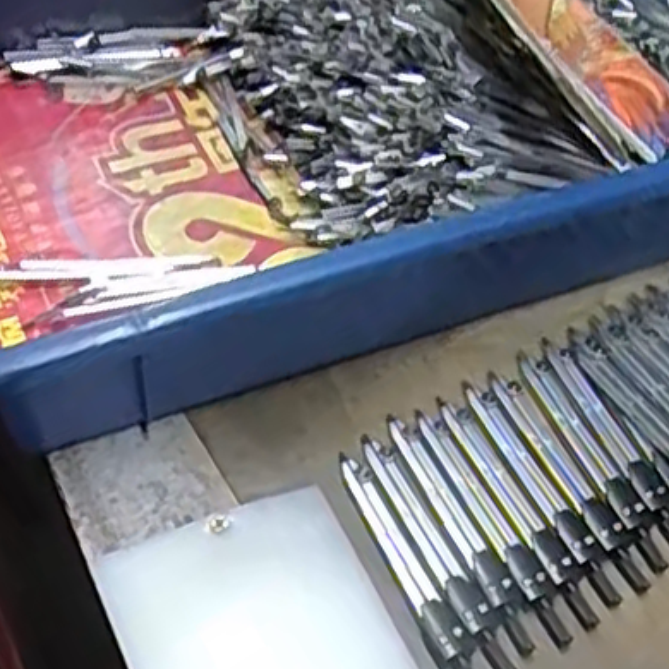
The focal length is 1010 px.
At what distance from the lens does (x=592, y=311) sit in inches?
18.84

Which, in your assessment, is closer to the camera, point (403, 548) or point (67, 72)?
point (403, 548)

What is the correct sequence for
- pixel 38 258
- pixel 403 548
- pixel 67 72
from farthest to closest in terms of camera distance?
pixel 67 72 > pixel 38 258 > pixel 403 548

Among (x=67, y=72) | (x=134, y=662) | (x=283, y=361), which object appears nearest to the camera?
(x=134, y=662)

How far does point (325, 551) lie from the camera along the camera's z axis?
0.382 m

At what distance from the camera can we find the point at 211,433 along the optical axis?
427 millimetres

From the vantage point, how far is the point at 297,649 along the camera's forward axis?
0.354 meters

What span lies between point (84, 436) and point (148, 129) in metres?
0.200

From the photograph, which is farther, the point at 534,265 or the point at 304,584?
the point at 534,265

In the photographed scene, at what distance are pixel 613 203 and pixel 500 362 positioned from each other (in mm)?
84

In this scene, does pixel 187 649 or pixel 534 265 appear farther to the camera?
pixel 534 265

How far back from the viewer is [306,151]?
1.661 ft

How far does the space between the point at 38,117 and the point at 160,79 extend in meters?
0.068

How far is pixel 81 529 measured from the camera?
1.286 feet

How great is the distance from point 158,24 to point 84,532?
30.9 centimetres

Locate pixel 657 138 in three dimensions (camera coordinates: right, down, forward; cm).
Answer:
(14.3, -8.6, 45.3)

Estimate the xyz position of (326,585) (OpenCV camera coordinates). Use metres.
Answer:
(-0.003, 0.094, 0.371)

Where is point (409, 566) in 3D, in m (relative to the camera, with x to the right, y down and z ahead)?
(0.028, 0.089, 0.380)

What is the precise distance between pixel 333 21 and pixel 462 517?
251 millimetres

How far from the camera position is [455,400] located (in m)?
0.438

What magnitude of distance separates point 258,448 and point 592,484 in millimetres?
139

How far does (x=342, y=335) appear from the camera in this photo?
43.6cm

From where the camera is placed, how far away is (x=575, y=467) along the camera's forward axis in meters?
0.417
